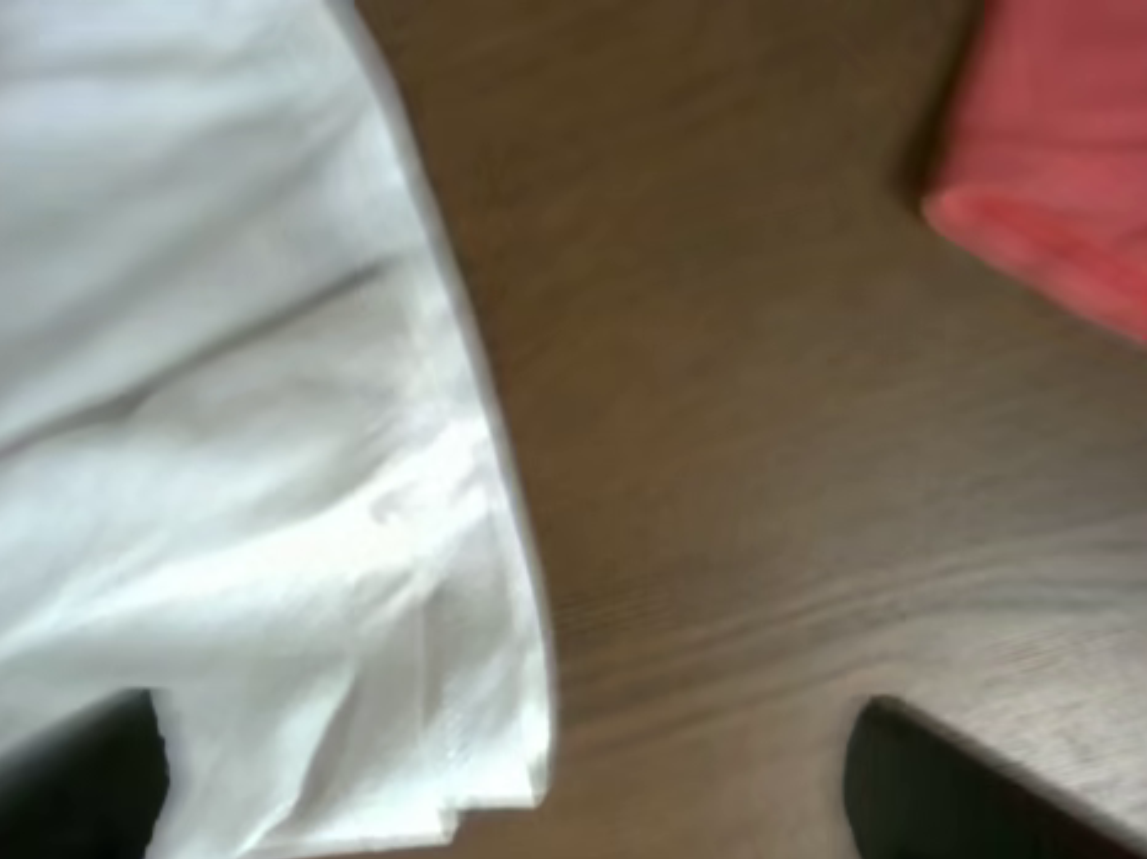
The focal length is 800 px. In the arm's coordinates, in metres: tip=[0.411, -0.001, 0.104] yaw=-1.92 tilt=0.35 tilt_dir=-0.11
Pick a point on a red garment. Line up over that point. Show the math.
Red garment: pixel (1116, 188)
Going straight down, the gripper lands at: (544, 536)
Offset right in the picture ≈ 0.131 m
Offset up in the picture ≈ 0.086 m
Picture right, in the arm's axes = (cos(yaw), sin(yaw)) = (cos(-1.92), sin(-1.92)) = (-0.342, -0.940)
Picture up, in the arm's axes = (-sin(yaw), cos(yaw)) = (0.940, -0.342)
Move = offset right × picture right + offset up × picture up = 0.131 × (-0.342, -0.940) + 0.086 × (0.940, -0.342) = (0.036, -0.153) m
Goal = tip + move = (0.411, -0.001) + (0.036, -0.153) = (0.447, -0.154) m
Length of the move = √(0.036² + (-0.153)²) = 0.157 m
Already lined up (within 0.02 m)? 0.157 ≥ 0.02, so no
